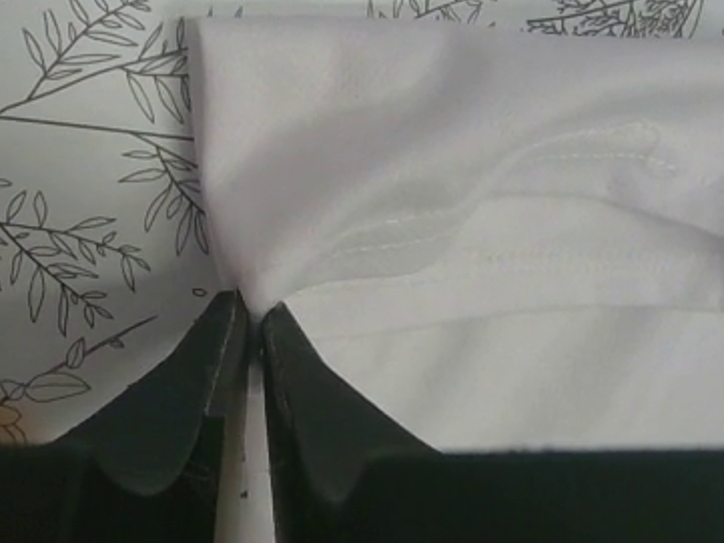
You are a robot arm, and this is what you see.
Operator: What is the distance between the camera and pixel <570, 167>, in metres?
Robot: 0.182 m.
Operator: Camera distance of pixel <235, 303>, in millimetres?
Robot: 140 mm.
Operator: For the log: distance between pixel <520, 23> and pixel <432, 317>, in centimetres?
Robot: 6.8 cm.
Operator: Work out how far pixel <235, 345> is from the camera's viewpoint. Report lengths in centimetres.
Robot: 12.7 cm.
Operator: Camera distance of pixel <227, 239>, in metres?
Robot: 0.148 m.
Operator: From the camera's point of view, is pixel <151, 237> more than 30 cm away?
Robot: No.
